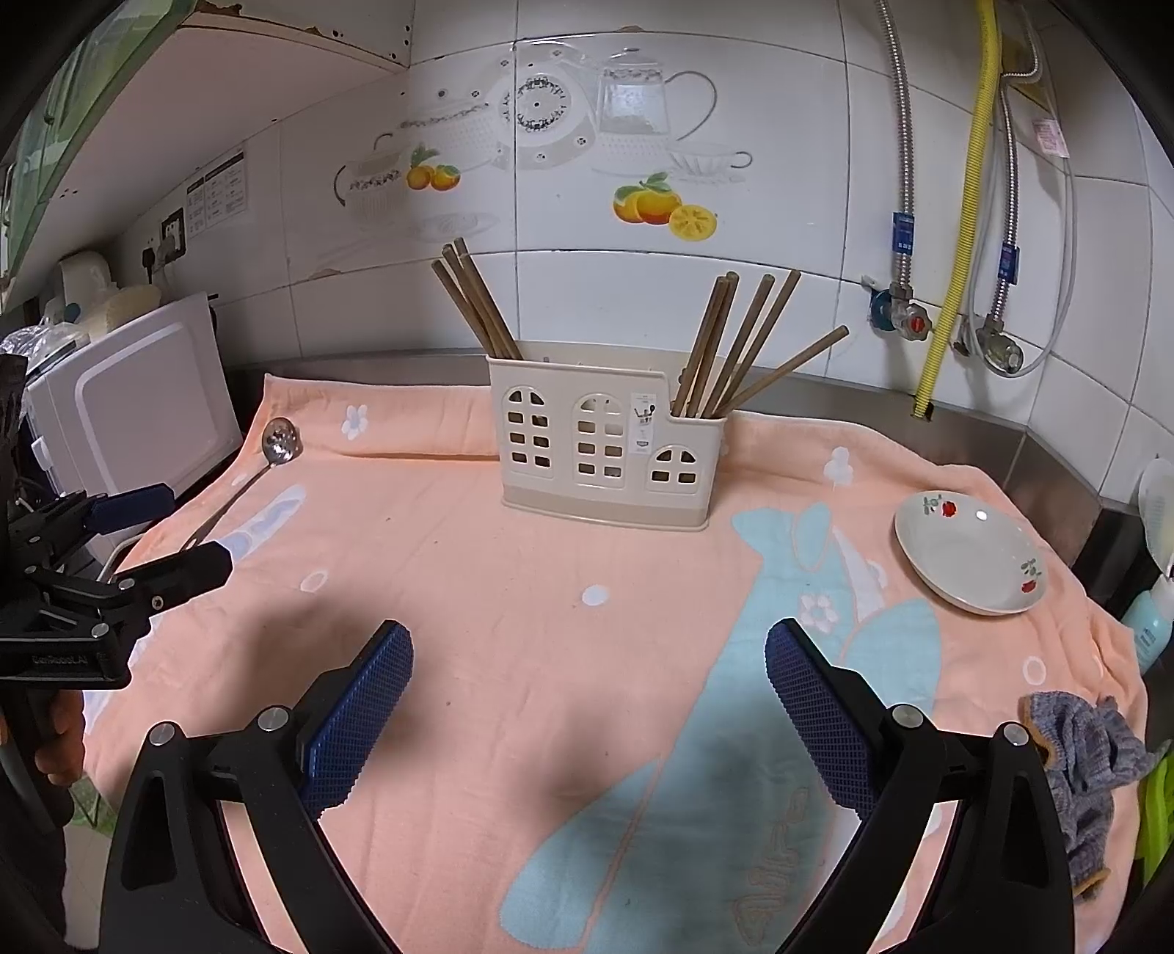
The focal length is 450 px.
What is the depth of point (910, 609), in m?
0.295
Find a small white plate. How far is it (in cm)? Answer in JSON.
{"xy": [972, 555], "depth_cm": 32.6}
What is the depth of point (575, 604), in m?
0.319
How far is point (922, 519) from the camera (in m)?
0.366
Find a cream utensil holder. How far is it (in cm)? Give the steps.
Pixel: (588, 435)
Edge pixels: (495, 425), (720, 444)
Apparent size = sqrt((720 - 495)**2 + (444 - 425)**2) = 226 px
Real size ~ 18.6 cm
Depth = focal length * real size / apparent size = 450 * 18.6 / 226 = 37.0 cm
